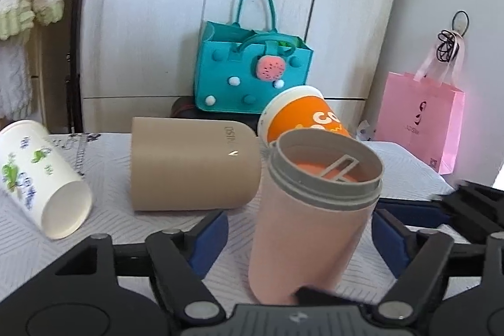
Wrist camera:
On screen, must the orange paper cup near (298, 107) move down or up to reach the white floral paper cup near (26, 165)? Answer: Down.
Toward the orange paper cup near (298, 107): does the tan cylinder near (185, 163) go closer to the camera or farther from the camera? Answer: Farther.
In this photo, would you say the pink cup near (322, 183) is down or up from the pink bag near (420, 113)? Answer: Down.
Suppose the pink bag near (420, 113) doesn't move. Would the pink cup near (322, 183) have to travel farther from the camera or closer to the camera to reach it? Answer: Farther.
If the fingers spread to 4.1 inches, is the pink cup near (322, 183) too wide for them? Write 1 for yes and 0 for no. Answer: 0
The teal felt bag near (244, 68) is the target. Which way does the pink bag near (420, 113) have to move in the image to reach it, right or left? Answer: Left.
Which side of the image would the orange paper cup near (298, 107) move toward on its way to the tan cylinder, the left or the right? Answer: Left.
To reach the white floral paper cup near (26, 165), which way would the pink bag near (420, 113) need to slide across the image, right or left? Answer: Left.
